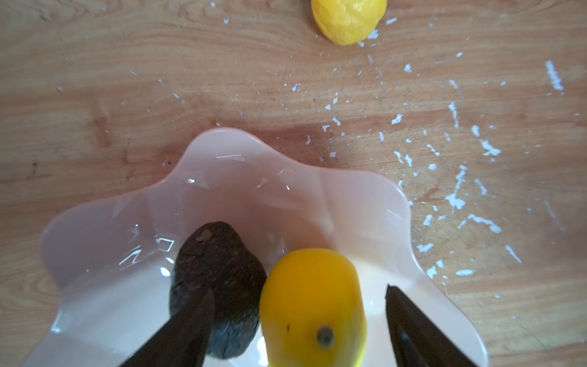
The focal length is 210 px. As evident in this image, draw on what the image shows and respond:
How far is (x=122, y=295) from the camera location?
0.144 meters

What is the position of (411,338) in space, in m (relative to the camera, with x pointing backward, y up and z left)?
(-0.074, -0.050, -0.041)

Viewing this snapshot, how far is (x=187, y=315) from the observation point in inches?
3.03

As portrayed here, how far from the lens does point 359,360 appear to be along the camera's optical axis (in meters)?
0.104

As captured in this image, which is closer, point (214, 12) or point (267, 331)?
point (267, 331)

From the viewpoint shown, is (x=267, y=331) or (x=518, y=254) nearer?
(x=267, y=331)

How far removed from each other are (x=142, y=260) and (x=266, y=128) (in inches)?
5.02

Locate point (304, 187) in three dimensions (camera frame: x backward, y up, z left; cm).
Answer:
(-13.9, -0.2, -0.8)

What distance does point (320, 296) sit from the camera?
9.7 centimetres

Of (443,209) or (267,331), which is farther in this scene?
(443,209)

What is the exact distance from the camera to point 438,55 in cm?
18.7

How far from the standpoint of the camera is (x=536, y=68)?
0.621ft

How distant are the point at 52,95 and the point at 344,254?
0.268m

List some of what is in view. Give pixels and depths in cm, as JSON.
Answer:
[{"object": "bowl", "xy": [245, 190], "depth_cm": 14.5}, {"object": "bench", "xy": [120, 76], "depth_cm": 18.2}]

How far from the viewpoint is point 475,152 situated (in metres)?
0.187

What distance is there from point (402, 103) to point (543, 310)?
0.212 metres

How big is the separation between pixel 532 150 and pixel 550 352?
0.167 m

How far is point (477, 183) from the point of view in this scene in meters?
0.187
